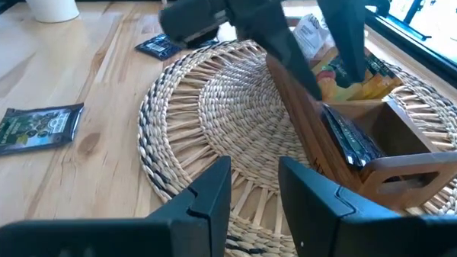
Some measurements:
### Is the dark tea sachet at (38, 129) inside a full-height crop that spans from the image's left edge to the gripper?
Yes.

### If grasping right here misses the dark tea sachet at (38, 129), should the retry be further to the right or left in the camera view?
Left.

